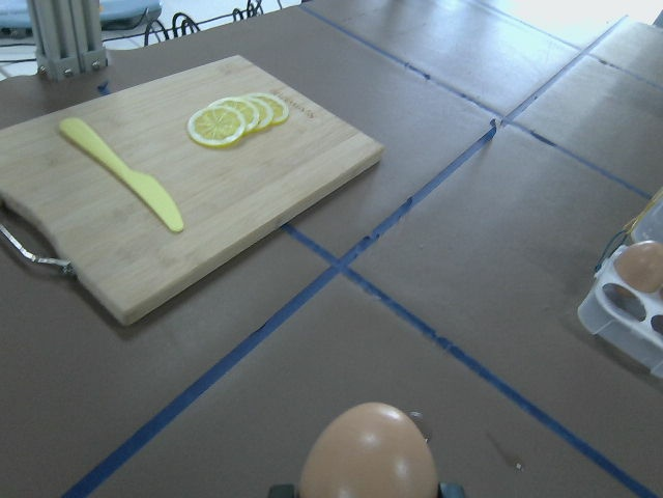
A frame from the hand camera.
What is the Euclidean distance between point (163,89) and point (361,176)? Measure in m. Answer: ~0.24 metres.
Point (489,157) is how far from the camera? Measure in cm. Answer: ~61 centimetres.
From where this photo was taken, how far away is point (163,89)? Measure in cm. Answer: ~53 centimetres.
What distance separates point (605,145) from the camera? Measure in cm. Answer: ~70 centimetres.
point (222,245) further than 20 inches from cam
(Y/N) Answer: N.
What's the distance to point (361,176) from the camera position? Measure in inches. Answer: ~21 inches.
